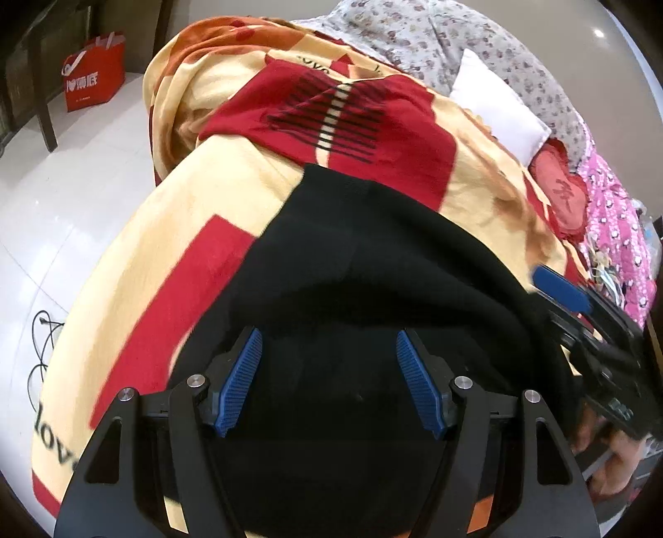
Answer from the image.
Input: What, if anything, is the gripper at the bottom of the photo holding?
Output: The gripper does not appear to be holding anything, as its jaws are open above dark cloth.
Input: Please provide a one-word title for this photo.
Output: Bedding
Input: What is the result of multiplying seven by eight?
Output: Fifty-six
Input: Quick one: pixel column 389, row 128 or pixel column 506, row 124, which is farther out from the camera? Tell me briefly.
Output: Pixel column 506, row 124.
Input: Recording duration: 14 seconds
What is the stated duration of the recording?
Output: 14 seconds
Input: Could you estimate how far pixel column 279, row 267 is from the camera? Tell me briefly.
Output: 13.6 centimetres, roughly.
Input: Now find how far pixel column 349, row 369 is from the white pillow at column 497, row 112. Tell me briefly.
Output: Around 80.2 centimetres.
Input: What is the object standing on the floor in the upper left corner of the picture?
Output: A red bag
Input: Where along the depth axis is pixel column 354, row 424, counting from the camera? Tell me briefly.
Output: 11.2 centimetres or so.
